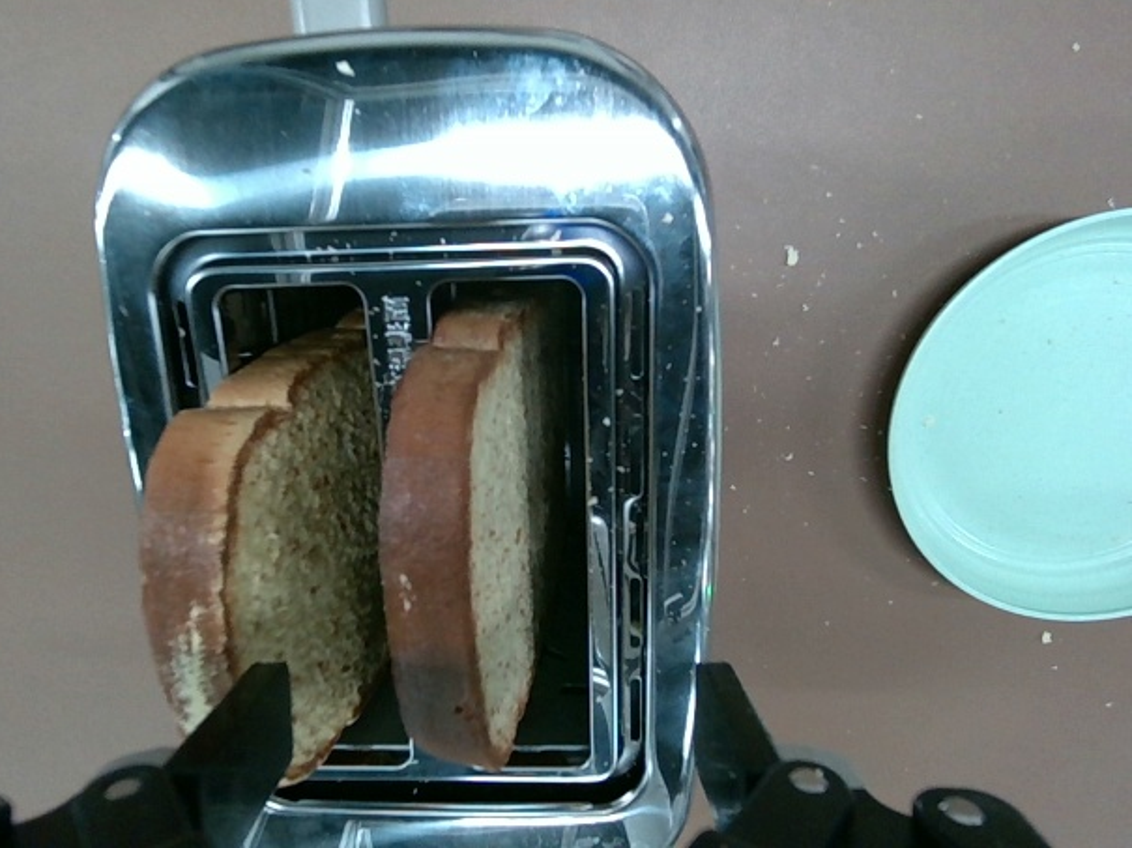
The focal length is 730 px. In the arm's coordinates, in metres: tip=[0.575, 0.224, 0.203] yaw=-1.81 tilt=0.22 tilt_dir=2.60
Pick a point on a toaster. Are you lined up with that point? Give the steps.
Toaster: pixel (298, 182)
Going straight down, the gripper lands at: (494, 680)
Gap right in the image ≈ -0.044 m
Gap up in the image ≈ 0.109 m
Image right, in the arm's axes = (cos(yaw), sin(yaw)) = (cos(-1.81), sin(-1.81)) = (-0.237, -0.972)
Image up, in the arm's axes = (-sin(yaw), cos(yaw)) = (0.972, -0.237)
Move = gap right * image right + gap up * image up = -0.044 * (-0.237, -0.972) + 0.109 * (0.972, -0.237) = (0.116, 0.017) m
Target = tip + move = (0.575, 0.224) + (0.116, 0.017) = (0.691, 0.241) m
Length of the move = sqrt(0.116^2 + 0.017^2) = 0.117 m
Lined up (within 0.02 m)? 0.117 >= 0.02, so no
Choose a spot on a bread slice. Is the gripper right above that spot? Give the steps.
Bread slice: pixel (472, 455)
Going straight down, the gripper lands at: (494, 680)
Gap right in the image ≈ -0.002 m
Gap up in the image ≈ 0.056 m
Image right, in the arm's axes = (cos(yaw), sin(yaw)) = (cos(-1.81), sin(-1.81)) = (-0.237, -0.972)
Image up, in the arm's axes = (-sin(yaw), cos(yaw)) = (0.972, -0.237)
Move = gap right * image right + gap up * image up = -0.002 * (-0.237, -0.972) + 0.056 * (0.972, -0.237) = (0.055, -0.011) m
Target = tip + move = (0.575, 0.224) + (0.055, -0.011) = (0.630, 0.213) m
Length of the move = sqrt(0.055^2 + (-0.011)^2) = 0.056 m
Lined up (within 0.02 m)? 0.056 >= 0.02, so no
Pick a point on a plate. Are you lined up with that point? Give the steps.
Plate: pixel (1009, 444)
Going straight down, the gripper lands at: (494, 680)
Gap right in the image ≈ 0.228 m
Gap up in the image ≈ -0.020 m, after correcting for the viewing angle (in raw pixels, the point is above the landing spot)
Image right, in the arm's axes = (cos(yaw), sin(yaw)) = (cos(-1.81), sin(-1.81)) = (-0.237, -0.972)
Image up, in the arm's axes = (-sin(yaw), cos(yaw)) = (0.972, -0.237)
Move = gap right * image right + gap up * image up = 0.228 * (-0.237, -0.972) + (-0.020) * (0.972, -0.237) = (-0.073, -0.217) m
Target = tip + move = (0.575, 0.224) + (-0.073, -0.217) = (0.502, 0.007) m
Length of the move = sqrt((-0.073)^2 + (-0.217)^2) = 0.229 m
Lined up (within 0.02 m)? 0.229 >= 0.02, so no
